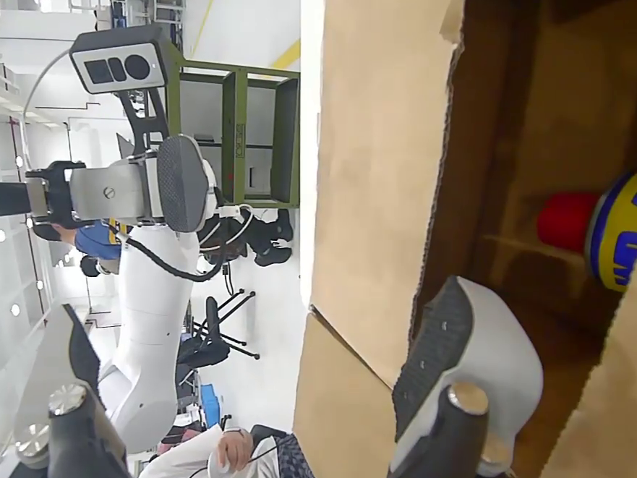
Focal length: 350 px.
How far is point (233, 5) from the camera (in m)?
2.880
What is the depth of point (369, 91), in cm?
16.9
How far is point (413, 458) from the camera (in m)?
0.068
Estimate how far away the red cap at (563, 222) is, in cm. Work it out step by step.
Physical size ≈ 3.0 cm
Endpoints: (556, 246), (574, 192)
Apparent size = √((574 - 556)² + (246 - 192)²) = 57 px
Distance from the camera = focal length · physical size / apparent size = 350 · 3.0 / 57 = 18.4 cm
